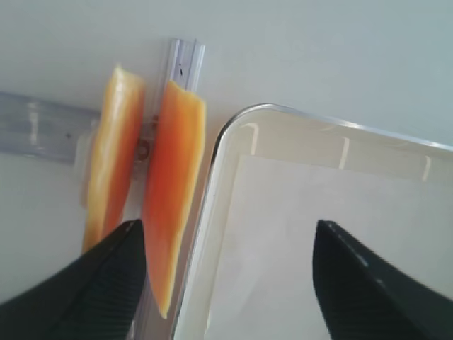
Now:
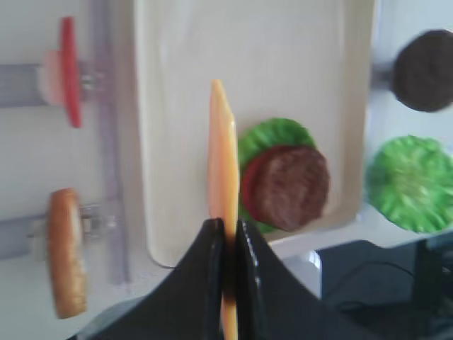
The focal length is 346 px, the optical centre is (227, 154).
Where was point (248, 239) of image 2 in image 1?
on the gripper
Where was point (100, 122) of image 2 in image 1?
out of view
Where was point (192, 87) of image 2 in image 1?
out of view
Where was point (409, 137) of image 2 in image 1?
out of view
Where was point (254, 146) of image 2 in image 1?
out of view
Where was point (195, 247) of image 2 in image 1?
on the gripper
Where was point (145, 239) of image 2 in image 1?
out of view
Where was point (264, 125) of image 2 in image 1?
out of view
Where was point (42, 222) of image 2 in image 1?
out of view
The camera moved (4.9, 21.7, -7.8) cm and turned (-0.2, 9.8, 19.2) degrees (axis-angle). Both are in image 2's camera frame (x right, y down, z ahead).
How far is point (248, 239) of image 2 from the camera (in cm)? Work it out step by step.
Match in image 1: it moves with the camera, so can't triangulate
Depth by eye ≈ 9.9 cm
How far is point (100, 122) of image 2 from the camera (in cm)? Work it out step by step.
Match in image 1: out of view, so can't triangulate
Depth by eye ≈ 31.4 cm
